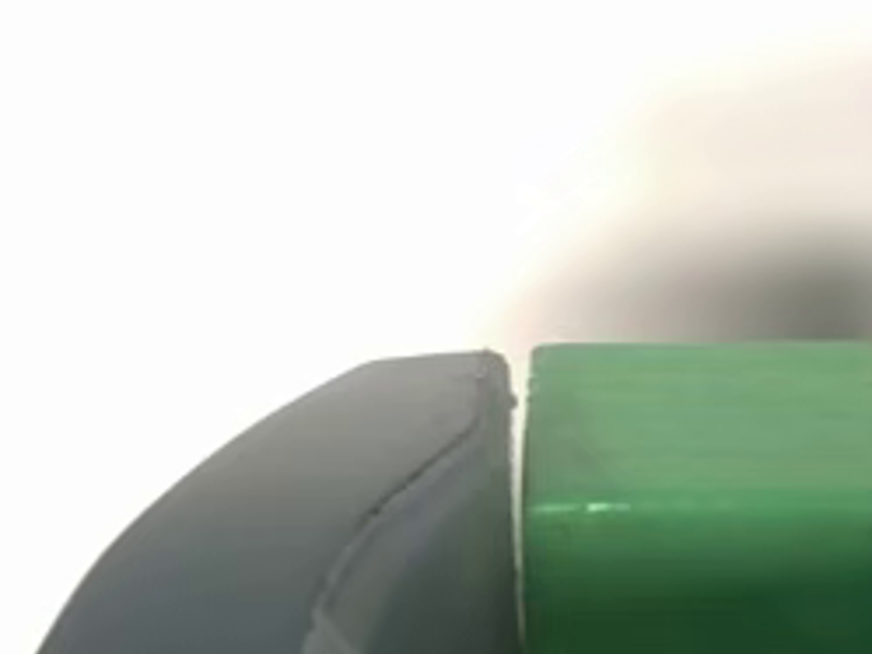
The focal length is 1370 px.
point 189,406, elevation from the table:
0 cm
